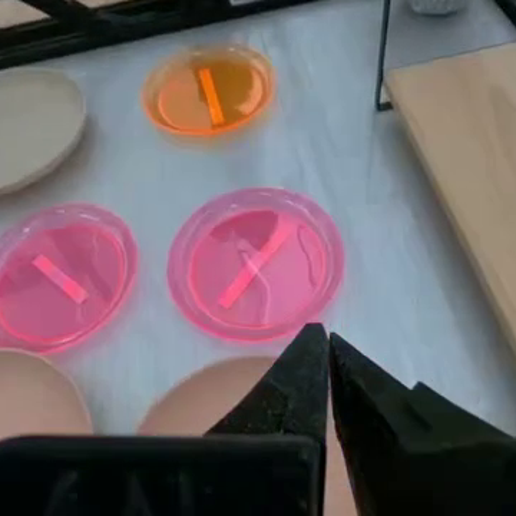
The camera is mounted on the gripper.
**Question:** From the fingertips, how far forward (along the gripper axis) is the hot pink plate near (254, 264)? Round it.
**Answer:** 29 cm

**Question:** Sideways adjustment for the hot pink plate near (254, 264)? Round it.
**Answer:** left 3 cm

